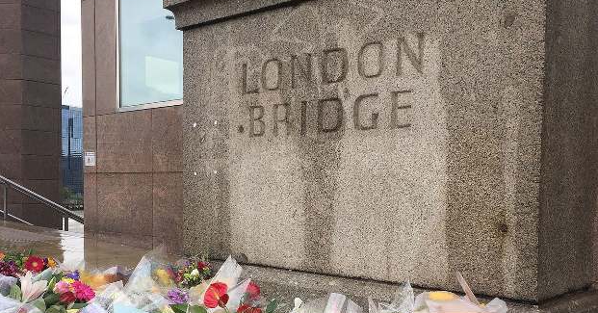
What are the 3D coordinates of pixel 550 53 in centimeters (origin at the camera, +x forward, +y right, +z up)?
(256, 104, 43)

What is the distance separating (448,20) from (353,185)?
0.93 m

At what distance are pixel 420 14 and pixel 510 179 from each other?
880 millimetres

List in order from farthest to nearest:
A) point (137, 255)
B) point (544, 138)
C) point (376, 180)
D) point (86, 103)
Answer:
1. point (86, 103)
2. point (137, 255)
3. point (376, 180)
4. point (544, 138)

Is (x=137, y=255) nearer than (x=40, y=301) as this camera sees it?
No

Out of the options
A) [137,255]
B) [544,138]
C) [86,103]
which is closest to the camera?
[544,138]

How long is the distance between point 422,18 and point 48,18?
14.7 metres

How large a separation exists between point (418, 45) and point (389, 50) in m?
0.16

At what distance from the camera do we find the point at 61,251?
7.49m

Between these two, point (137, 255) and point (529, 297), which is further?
point (137, 255)

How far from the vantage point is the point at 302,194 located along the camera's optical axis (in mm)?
3363

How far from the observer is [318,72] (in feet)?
10.8

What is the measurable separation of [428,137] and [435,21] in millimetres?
533

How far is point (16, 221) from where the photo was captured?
48.7 feet

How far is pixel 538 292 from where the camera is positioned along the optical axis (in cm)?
256

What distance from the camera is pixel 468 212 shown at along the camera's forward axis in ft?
8.96

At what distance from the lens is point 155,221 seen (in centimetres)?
779

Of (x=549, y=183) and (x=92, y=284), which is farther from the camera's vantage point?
(x=92, y=284)

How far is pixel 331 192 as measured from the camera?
3235 mm

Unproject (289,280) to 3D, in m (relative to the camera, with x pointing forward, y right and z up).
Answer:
(3.35, -0.05, -0.67)

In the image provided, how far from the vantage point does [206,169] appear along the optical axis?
3.89 m

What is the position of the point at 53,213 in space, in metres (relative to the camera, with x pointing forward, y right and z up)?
(16.19, -6.37, -1.47)

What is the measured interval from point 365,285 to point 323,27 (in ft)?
4.44
